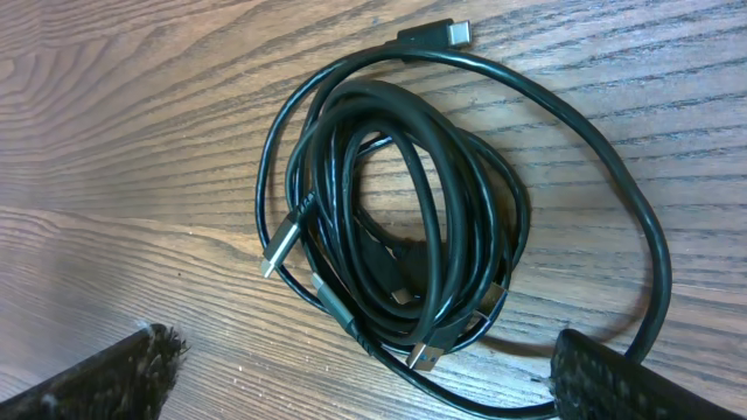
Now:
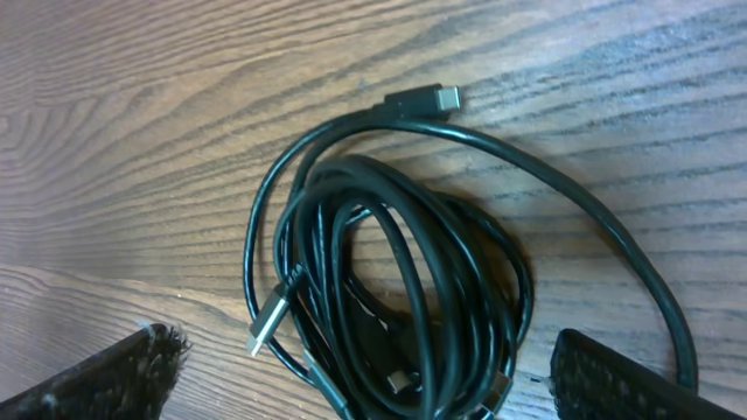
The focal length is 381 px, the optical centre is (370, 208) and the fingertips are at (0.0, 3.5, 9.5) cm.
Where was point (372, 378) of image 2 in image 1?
[378, 292]
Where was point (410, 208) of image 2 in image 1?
[429, 126]
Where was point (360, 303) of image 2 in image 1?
[367, 232]
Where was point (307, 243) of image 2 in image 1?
[319, 171]
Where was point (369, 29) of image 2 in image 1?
out of view
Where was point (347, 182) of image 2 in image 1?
[366, 103]
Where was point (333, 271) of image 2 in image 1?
[343, 199]
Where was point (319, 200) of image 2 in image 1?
[334, 125]
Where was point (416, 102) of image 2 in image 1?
[428, 36]
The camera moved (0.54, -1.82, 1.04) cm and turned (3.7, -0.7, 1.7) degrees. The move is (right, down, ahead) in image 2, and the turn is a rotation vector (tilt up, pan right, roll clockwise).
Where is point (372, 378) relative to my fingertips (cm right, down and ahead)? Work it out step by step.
In image 1: (378, 292)
Lens distortion: small
With the camera's turn undone = (378, 292) rotated by (-3.7, 0.7, -1.7) degrees = (386, 318)
Disparity in y = 318 − 378 = -60 px
Pixels from centre = 318 − 208 = 110 px
Depth = (focal length × move down − pixels from centre × move ahead) / disparity = (381 × (-1.82) − 110 × 1.04) / (-60) = (-693.42 − 114.4) / (-60) = -807.82 / (-60) = 13.5 cm
Right of the camera = (x − centre x) × depth / focal length = (372 − 370) × 13.5 / 381 = 0.1 cm
Down from the camera = (y − centre y) × depth / focal length = (378 − 208) × 13.5 / 381 = 6.0 cm
Offset = (right, down, depth) − fingertips = (0.1, 6.0, 13.5) − (0.0, 3.5, 9.5) = (0.1, 2.5, 4.0) cm
Is that point where the fingertips would close? no
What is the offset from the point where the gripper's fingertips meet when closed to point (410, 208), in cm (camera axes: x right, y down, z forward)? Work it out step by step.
In image 1: (429, 126)
Lens distortion: small
With the camera's turn undone = (429, 126) rotated by (-3.7, 0.7, -1.7) degrees = (431, 150)
Disparity in y = 150 − 208 = -58 px
Pixels from centre = 150 − 208 = -58 px
Depth = (focal length × move down − pixels from centre × move ahead) / disparity = (381 × (-1.82) − (-58) × 1.04) / (-58) = (-693.42 − (-60.32)) / (-58) = -633.1 / (-58) = 10.9 cm
Right of the camera = (x − centre x) × depth / focal length = (410 − 370) × 10.9 / 381 = 1.1 cm
Down from the camera = (y − centre y) × depth / focal length = (208 − 208) × 10.9 / 381 = 0.0 cm
Offset = (right, down, depth) − fingertips = (1.1, 0.0, 10.9) − (0.0, 3.5, 9.5) = (1.1, -3.5, 1.4) cm
Is that point where the fingertips would close? no
